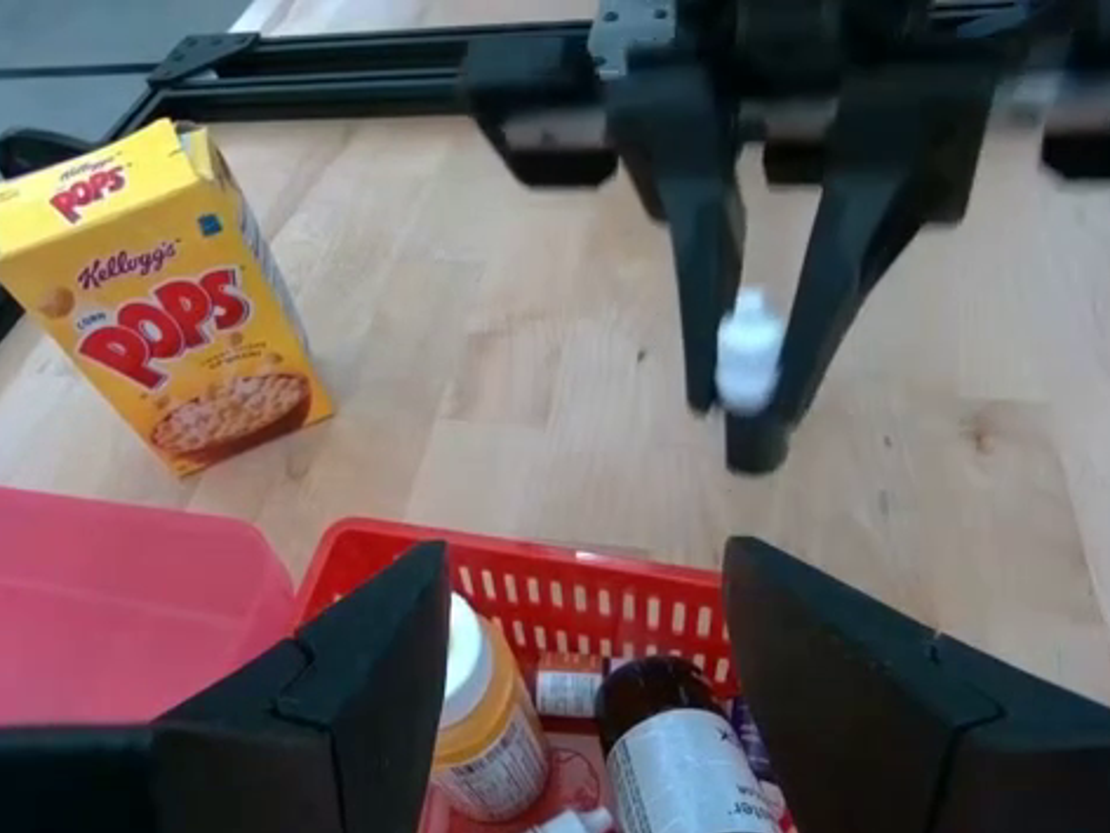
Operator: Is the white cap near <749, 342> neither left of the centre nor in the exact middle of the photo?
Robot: yes
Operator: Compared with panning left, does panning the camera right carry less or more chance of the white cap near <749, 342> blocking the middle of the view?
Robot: more
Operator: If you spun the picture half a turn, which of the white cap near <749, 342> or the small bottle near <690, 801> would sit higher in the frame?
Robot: the small bottle
